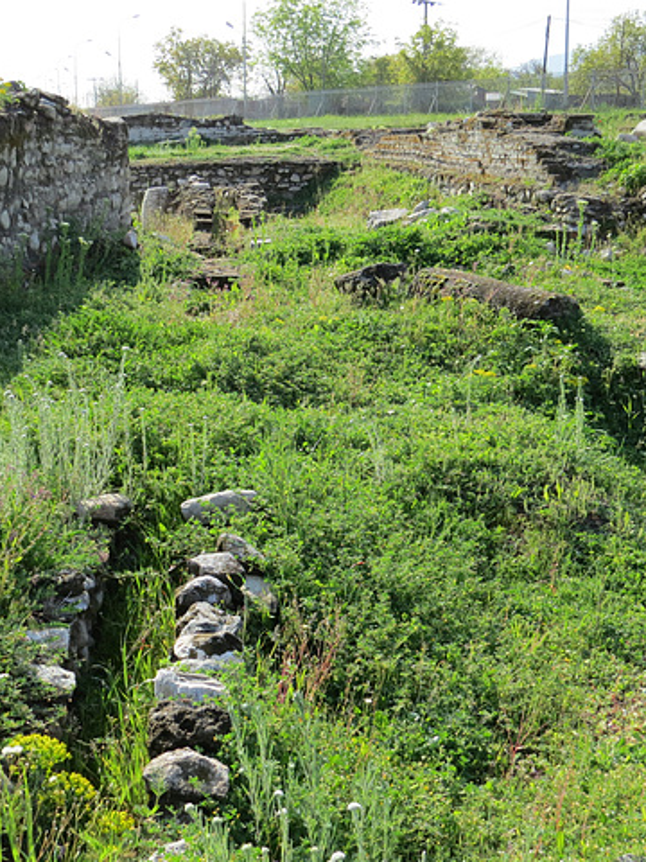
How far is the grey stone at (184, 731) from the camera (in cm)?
306.1
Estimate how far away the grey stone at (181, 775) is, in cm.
284.4
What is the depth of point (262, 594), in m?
3.990
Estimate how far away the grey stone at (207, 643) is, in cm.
353.3
